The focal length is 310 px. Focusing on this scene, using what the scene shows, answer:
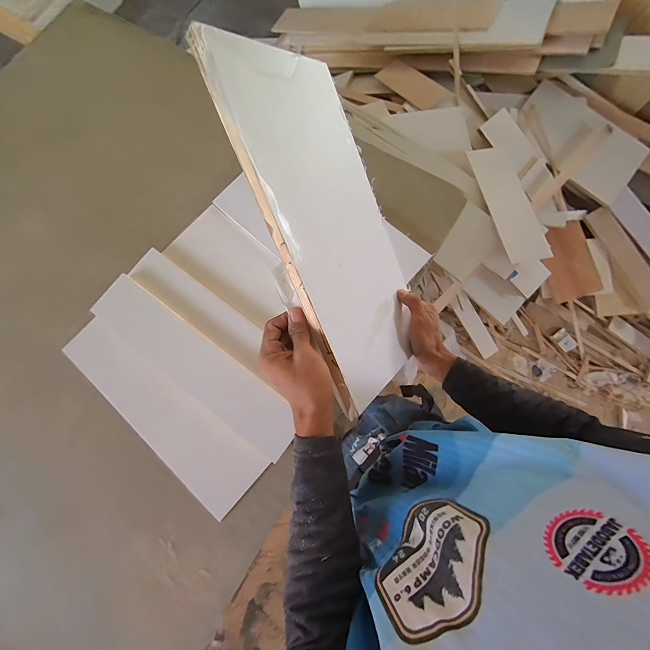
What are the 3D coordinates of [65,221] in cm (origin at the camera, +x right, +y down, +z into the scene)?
(-65.7, -26.1, 77.8)

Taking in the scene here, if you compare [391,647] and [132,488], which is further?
[132,488]

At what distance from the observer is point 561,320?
132.5cm

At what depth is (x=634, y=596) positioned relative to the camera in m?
0.163

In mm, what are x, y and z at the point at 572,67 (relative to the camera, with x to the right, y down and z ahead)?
(958, -995, 1187)

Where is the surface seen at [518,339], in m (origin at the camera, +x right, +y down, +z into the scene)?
(0.844, 0.061, 1.337)

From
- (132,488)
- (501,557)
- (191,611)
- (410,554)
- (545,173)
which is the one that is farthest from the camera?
(545,173)

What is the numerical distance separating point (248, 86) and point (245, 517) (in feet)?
2.204

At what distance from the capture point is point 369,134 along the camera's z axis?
1.118 m

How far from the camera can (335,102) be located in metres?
0.447

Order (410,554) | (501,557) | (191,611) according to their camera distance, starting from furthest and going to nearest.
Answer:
1. (191,611)
2. (410,554)
3. (501,557)

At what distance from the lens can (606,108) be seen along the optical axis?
4.170ft

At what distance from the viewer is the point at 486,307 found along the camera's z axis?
117.1cm

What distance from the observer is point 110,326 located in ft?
1.998

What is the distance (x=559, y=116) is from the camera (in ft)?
3.980

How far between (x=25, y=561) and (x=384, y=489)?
71.4 cm

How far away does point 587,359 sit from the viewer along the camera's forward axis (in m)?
1.304

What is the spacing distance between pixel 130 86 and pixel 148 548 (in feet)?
3.535

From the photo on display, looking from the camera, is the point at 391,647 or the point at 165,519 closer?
the point at 391,647

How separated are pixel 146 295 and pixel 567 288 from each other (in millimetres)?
1468

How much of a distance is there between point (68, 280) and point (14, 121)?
1.540 ft

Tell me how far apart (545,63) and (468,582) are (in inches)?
68.50

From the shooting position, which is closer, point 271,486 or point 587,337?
point 271,486
